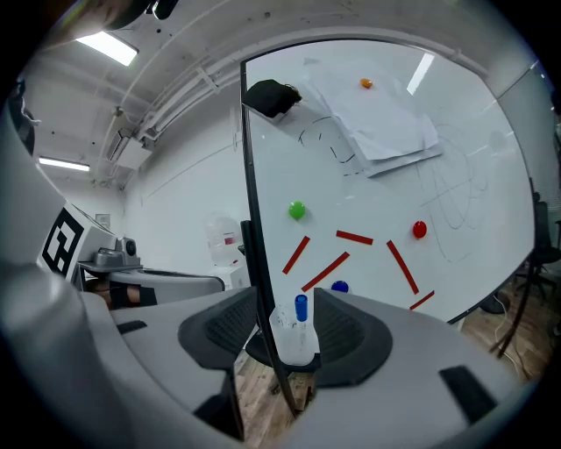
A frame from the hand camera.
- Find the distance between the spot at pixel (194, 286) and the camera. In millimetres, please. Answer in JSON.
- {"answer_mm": 97}
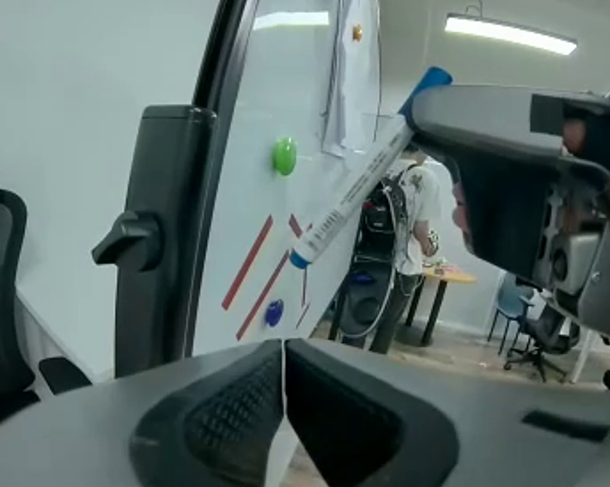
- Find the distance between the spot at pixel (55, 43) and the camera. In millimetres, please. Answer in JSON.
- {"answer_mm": 430}
